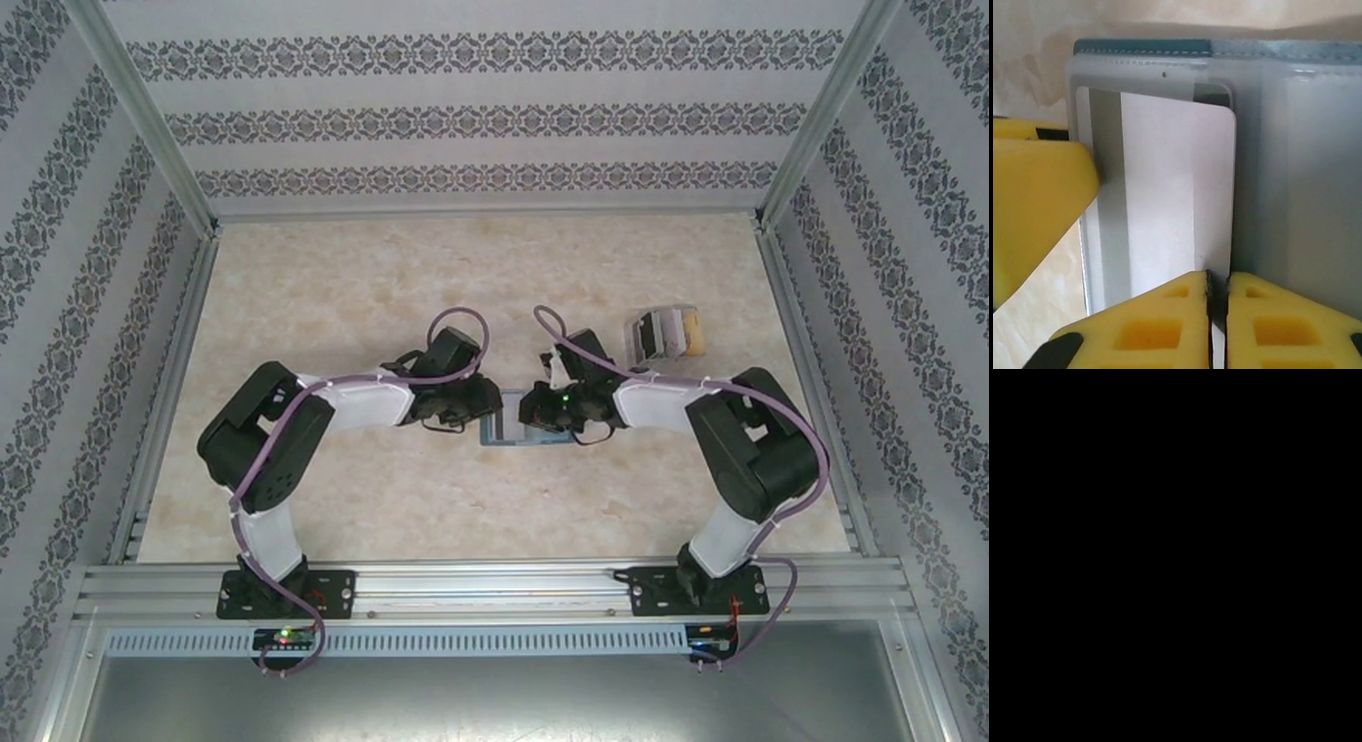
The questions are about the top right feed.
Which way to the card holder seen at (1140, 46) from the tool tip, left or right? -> left
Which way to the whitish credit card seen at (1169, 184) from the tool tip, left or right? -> left
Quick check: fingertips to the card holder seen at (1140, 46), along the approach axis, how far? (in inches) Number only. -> 1.6
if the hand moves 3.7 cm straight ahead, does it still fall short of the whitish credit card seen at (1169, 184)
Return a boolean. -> False
